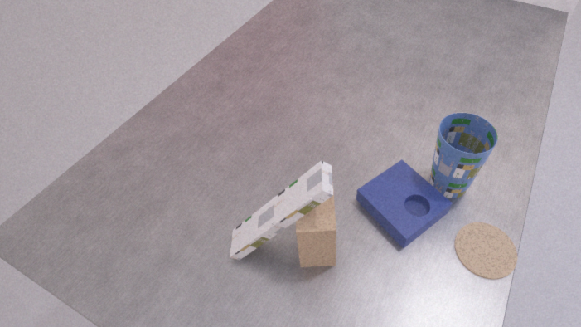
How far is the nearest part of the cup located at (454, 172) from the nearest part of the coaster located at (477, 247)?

5.6 cm

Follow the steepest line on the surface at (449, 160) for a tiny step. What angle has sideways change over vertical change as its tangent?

4°

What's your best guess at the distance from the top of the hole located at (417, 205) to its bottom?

1.6 cm

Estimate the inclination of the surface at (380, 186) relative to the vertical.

90°

